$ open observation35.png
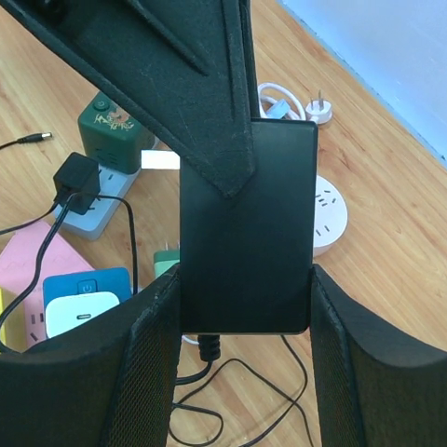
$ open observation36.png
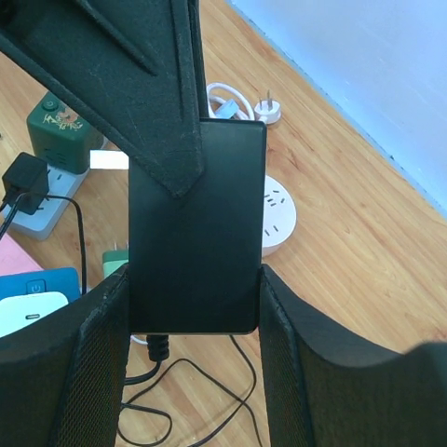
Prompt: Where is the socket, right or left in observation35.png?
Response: left

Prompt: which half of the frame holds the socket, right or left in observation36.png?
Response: left

